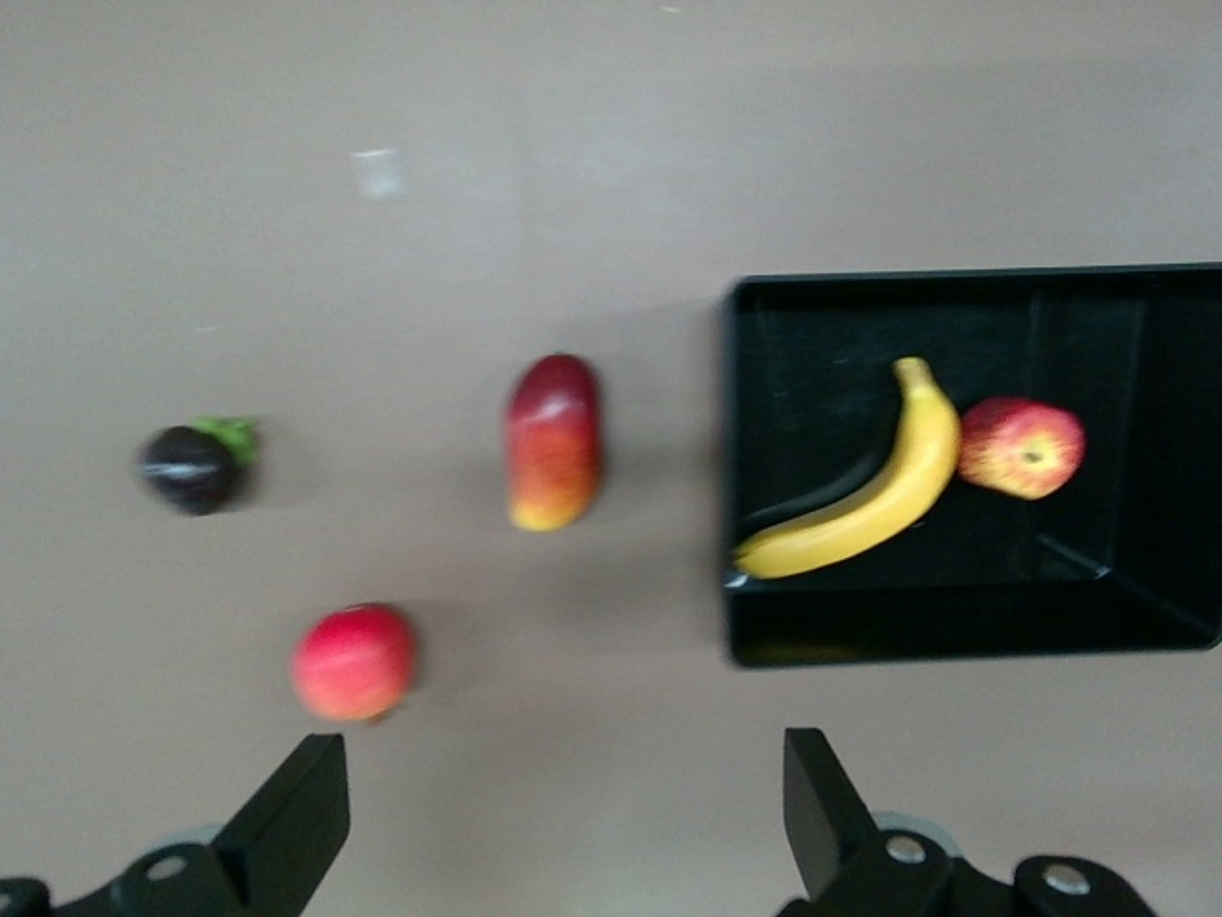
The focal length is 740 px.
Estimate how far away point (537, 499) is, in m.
0.49
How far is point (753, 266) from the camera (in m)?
0.51
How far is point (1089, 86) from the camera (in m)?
0.48
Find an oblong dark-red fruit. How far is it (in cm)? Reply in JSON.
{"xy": [554, 442], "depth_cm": 47.1}
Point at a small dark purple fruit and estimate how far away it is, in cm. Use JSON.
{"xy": [193, 467], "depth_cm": 47.8}
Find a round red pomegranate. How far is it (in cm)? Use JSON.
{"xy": [354, 661], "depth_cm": 50.2}
